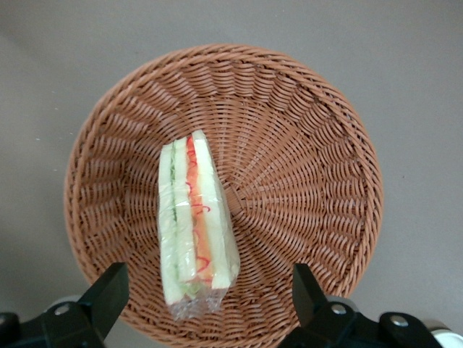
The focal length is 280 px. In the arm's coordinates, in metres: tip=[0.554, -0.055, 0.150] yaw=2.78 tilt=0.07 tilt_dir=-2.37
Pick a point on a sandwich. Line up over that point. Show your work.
Sandwich: pixel (192, 217)
Where the gripper would land: (214, 245)
Gap right in the picture ≈ -0.017 m
Gap up in the picture ≈ 0.017 m
Picture right, in the arm's axes = (cos(yaw), sin(yaw)) = (cos(2.78), sin(2.78)) = (-0.935, 0.354)
Picture up, in the arm's axes = (-sin(yaw), cos(yaw)) = (-0.354, -0.935)
Move = gap right * picture right + gap up * picture up = -0.017 * (-0.935, 0.354) + 0.017 * (-0.354, -0.935) = (0.010, -0.022) m
New position = tip + move = (0.554, -0.055) + (0.010, -0.022) = (0.564, -0.077) m
Distance to move = sqrt(0.010^2 + (-0.022)^2) = 0.024 m
Lined up before the move (within 0.02 m)? 0.024 >= 0.02, so no
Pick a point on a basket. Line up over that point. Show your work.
Basket: pixel (304, 181)
Where the gripper would land: (214, 245)
Gap right in the picture ≈ 0.092 m
Gap up in the picture ≈ 0.034 m
Picture right, in the arm's axes = (cos(yaw), sin(yaw)) = (cos(2.78), sin(2.78)) = (-0.935, 0.354)
Picture up, in the arm's axes = (-sin(yaw), cos(yaw)) = (-0.354, -0.935)
Move = gap right * picture right + gap up * picture up = 0.092 * (-0.935, 0.354) + 0.034 * (-0.354, -0.935) = (-0.098, 0.001) m
New position = tip + move = (0.554, -0.055) + (-0.098, 0.001) = (0.456, -0.054) m
Distance to move = sqrt((-0.098)^2 + 0.001^2) = 0.098 m
Lined up before the move (within 0.02 m)? 0.098 >= 0.02, so no
